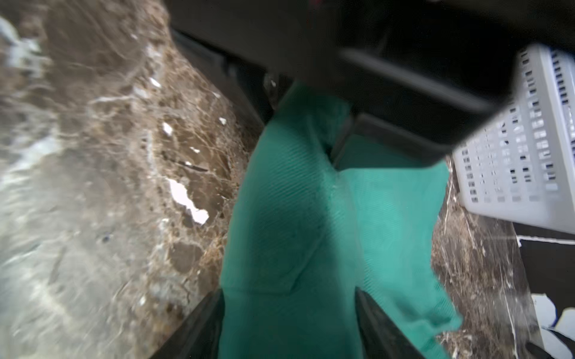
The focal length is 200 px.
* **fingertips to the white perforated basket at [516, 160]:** 31.0 cm
